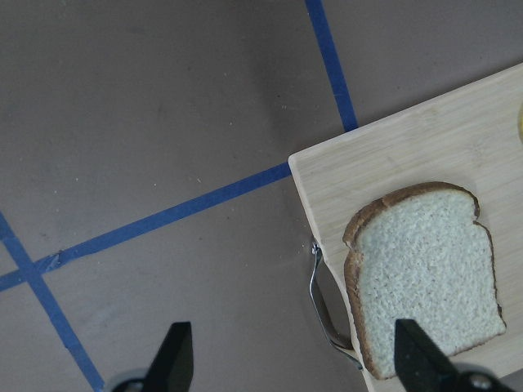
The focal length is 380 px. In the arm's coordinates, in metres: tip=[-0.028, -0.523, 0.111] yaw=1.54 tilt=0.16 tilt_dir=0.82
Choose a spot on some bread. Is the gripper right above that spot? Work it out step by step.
Bread: at (420, 260)
Where the gripper would land: (261, 247)
Error right in the image ≈ 0.108 m
Error up in the image ≈ -0.008 m
Image right, in the arm's axes = (cos(yaw), sin(yaw)) = (cos(1.54), sin(1.54)) = (0.031, 1.000)
Image up, in the arm's axes = (-sin(yaw), cos(yaw)) = (-1.000, 0.031)
Move = error right × image right + error up × image up = 0.108 × (0.031, 1.000) + (-0.008) × (-1.000, 0.031) = (0.011, 0.108) m
Goal = tip + move = (-0.028, -0.523) + (0.011, 0.108) = (-0.017, -0.415) m
Length of the move = √(0.011² + 0.108²) = 0.109 m
Lined up (within 0.02 m)? 0.109 ≥ 0.02, so no
